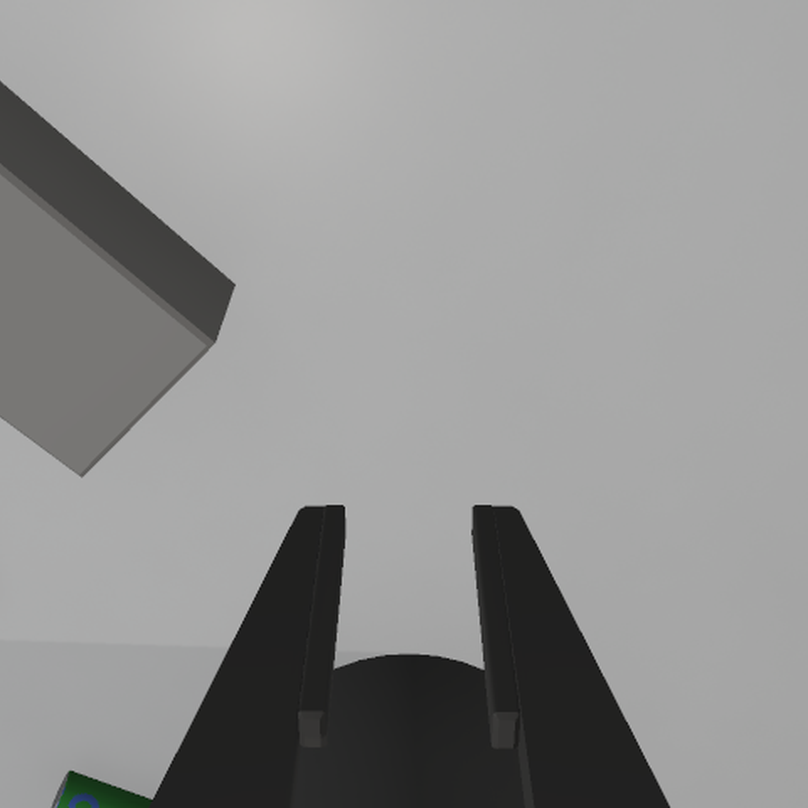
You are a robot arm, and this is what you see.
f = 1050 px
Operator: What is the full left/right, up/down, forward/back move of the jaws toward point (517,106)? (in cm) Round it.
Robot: 2 cm right, 2 cm up and 11 cm forward to reach point (517,106).
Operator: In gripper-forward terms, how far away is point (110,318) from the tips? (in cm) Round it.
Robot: Roughly 8 cm ahead of the tips.
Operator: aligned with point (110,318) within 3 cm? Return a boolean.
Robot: False
